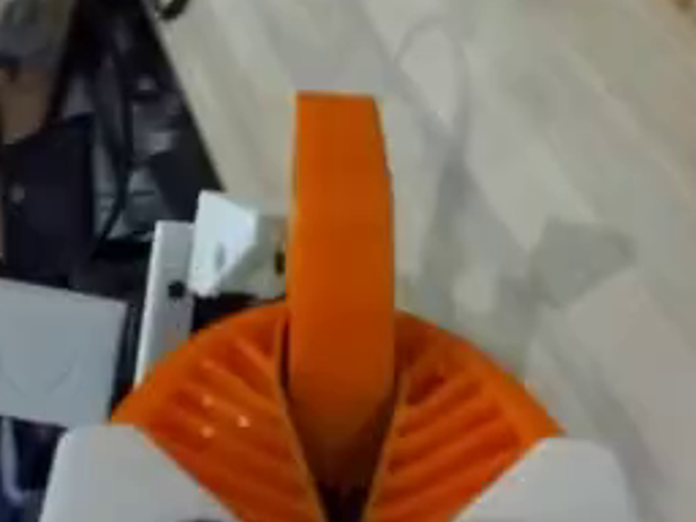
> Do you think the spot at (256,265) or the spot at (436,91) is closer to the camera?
The spot at (256,265).
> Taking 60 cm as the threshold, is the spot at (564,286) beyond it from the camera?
No.
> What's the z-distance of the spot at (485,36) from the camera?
52.6 cm.
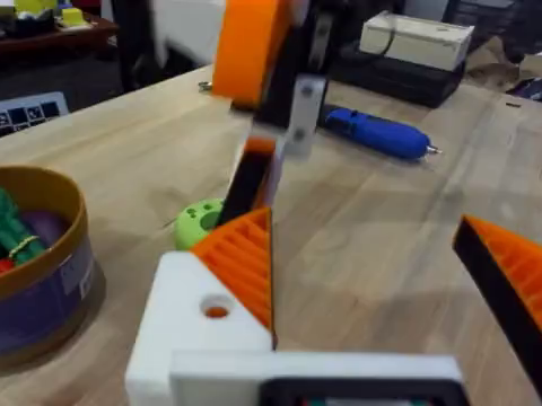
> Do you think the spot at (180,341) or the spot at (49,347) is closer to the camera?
The spot at (180,341).
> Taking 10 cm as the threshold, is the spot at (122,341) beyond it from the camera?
Yes.
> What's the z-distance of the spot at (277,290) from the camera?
37.5 cm.
